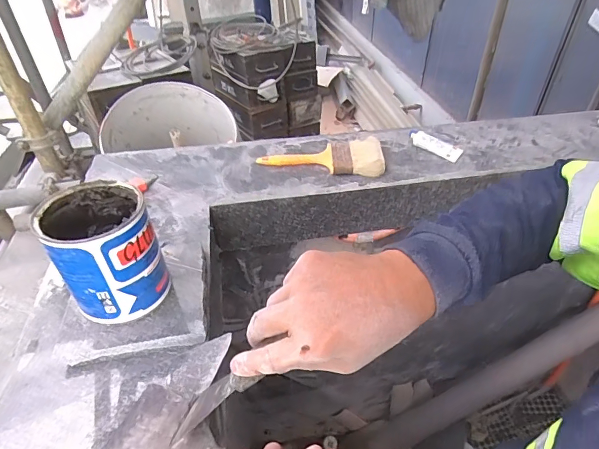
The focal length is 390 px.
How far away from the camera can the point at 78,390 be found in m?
0.393

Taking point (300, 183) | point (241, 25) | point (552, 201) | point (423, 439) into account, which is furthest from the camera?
point (241, 25)

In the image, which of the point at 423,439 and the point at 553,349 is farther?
the point at 423,439

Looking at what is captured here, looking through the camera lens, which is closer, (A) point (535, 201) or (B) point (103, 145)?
(A) point (535, 201)

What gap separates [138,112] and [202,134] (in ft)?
0.511

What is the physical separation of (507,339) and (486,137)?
2.398 ft

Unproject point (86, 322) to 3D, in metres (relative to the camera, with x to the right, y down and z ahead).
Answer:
(-0.231, 0.108, 0.433)

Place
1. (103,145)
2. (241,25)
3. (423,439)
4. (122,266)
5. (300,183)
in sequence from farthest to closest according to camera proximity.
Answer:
(241,25) > (423,439) > (103,145) > (300,183) > (122,266)

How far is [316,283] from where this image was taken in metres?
0.272

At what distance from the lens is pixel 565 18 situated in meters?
2.008

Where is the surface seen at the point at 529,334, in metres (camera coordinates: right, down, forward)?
(0.726, 0.347, 1.186)

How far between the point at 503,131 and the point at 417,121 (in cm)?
206.8

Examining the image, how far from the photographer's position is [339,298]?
26.3 cm

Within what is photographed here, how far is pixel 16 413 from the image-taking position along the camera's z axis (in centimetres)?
36.9

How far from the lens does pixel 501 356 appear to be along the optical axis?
1.220 metres

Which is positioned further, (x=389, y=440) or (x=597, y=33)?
(x=597, y=33)

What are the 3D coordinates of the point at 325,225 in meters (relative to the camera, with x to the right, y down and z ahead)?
(0.048, 0.002, 0.696)

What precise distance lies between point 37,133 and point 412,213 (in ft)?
2.999

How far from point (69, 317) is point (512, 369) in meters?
1.224

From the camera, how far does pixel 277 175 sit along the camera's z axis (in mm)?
692

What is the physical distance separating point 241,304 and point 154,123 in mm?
489

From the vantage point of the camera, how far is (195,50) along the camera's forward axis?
1625 mm

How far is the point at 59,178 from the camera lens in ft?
3.542
